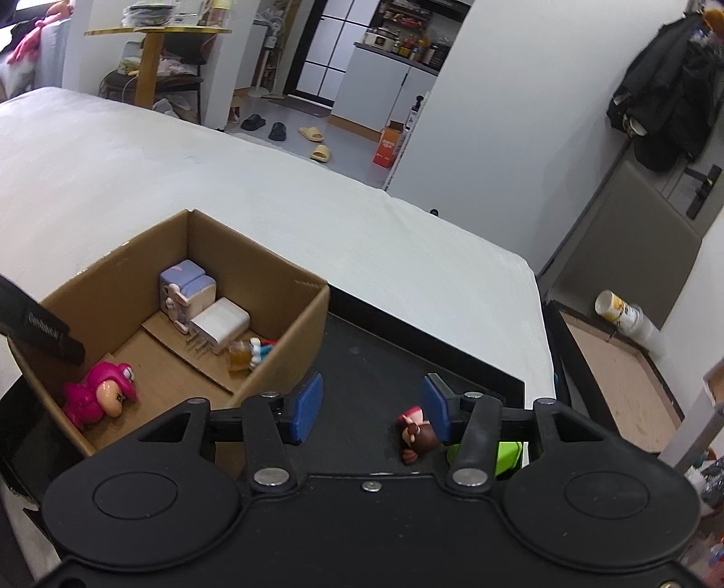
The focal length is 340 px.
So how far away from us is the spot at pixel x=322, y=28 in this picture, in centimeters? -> 236.6
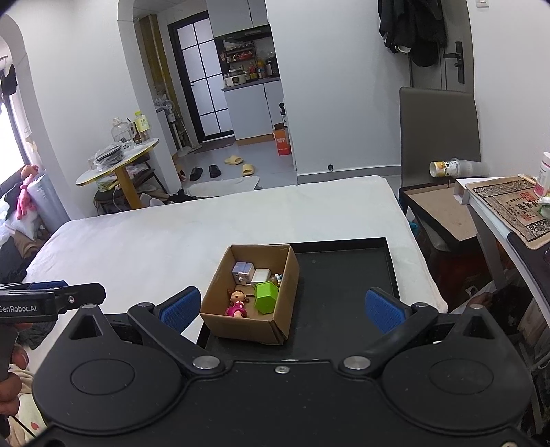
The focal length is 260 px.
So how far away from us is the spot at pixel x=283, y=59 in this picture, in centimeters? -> 144.4
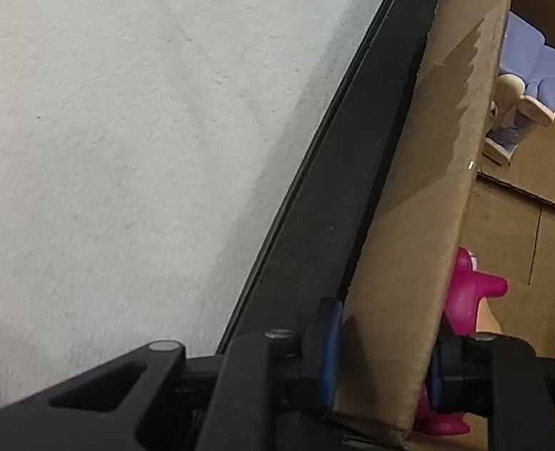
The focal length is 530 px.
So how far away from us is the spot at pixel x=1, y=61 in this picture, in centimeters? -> 21.6
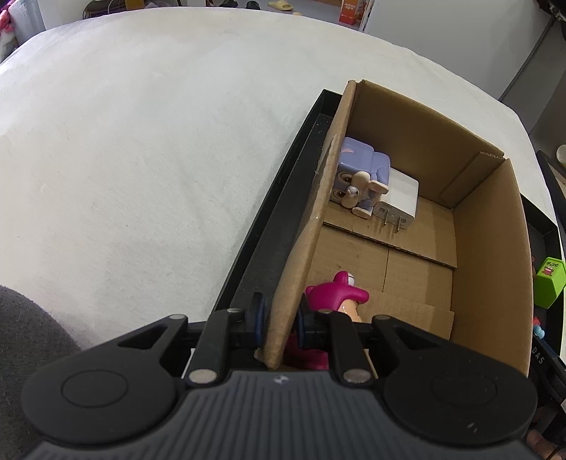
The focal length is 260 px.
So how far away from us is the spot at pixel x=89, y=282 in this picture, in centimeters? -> 18.4
